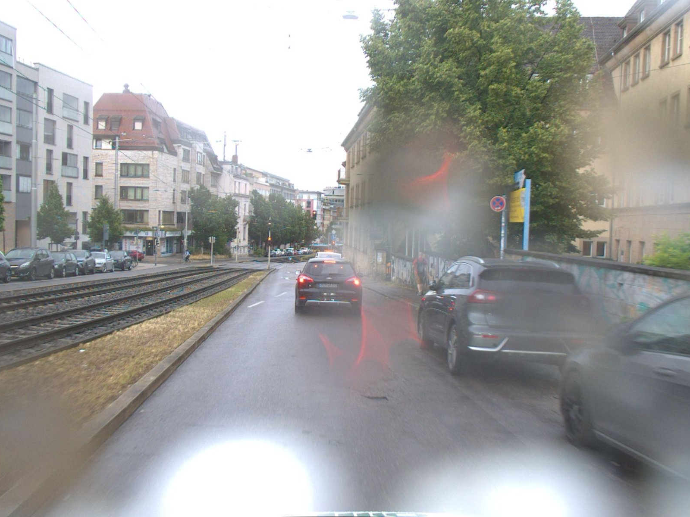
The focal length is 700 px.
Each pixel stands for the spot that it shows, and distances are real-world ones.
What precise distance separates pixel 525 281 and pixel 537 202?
16.8 meters

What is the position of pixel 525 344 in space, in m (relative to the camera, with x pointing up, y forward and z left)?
(-1.03, 8.79, -2.27)

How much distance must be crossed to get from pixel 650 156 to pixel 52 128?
2171 inches

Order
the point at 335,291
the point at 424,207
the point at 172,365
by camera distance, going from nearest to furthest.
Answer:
the point at 172,365, the point at 335,291, the point at 424,207

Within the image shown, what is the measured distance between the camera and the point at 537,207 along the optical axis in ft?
79.6

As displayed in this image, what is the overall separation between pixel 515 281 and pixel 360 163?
54670 millimetres

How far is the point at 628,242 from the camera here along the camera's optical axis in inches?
1815

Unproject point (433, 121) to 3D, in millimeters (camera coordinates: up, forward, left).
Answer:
(4389, 23470, -2975)

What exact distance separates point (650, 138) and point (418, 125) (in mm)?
23582

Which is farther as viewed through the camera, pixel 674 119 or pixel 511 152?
pixel 674 119

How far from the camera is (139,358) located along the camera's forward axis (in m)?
9.00

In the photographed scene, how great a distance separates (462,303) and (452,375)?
0.91 meters

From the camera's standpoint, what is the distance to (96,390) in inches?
277

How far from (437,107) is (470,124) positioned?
1333mm

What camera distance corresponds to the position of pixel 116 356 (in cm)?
889

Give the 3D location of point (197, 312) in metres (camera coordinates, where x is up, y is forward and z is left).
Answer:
(-1.17, 15.74, 3.35)

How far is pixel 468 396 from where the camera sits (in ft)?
27.6

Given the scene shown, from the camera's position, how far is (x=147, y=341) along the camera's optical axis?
10.4 m

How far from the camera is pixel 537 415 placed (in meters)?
8.68

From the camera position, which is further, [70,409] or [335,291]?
[335,291]

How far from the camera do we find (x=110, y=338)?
34.4 feet

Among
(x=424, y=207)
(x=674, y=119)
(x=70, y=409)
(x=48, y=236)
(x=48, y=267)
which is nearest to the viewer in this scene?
(x=70, y=409)

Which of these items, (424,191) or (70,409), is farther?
(424,191)
